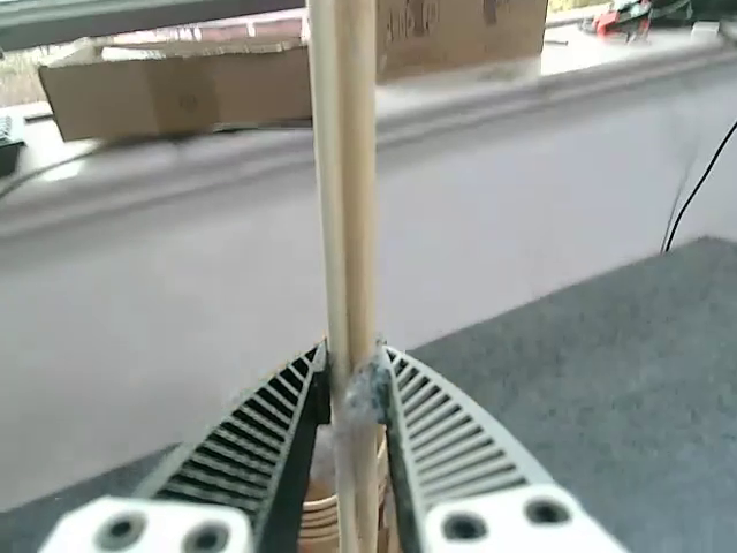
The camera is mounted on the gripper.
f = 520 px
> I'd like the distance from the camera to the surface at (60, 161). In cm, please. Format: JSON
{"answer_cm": 32}
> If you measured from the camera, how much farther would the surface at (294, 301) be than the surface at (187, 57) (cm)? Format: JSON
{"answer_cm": 13}
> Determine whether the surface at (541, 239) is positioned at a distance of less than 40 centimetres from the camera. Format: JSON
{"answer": false}
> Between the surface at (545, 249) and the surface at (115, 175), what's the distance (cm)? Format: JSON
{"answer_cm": 42}
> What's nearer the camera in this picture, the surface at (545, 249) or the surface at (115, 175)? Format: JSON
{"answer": "surface at (115, 175)"}
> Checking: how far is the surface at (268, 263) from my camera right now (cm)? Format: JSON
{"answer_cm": 43}
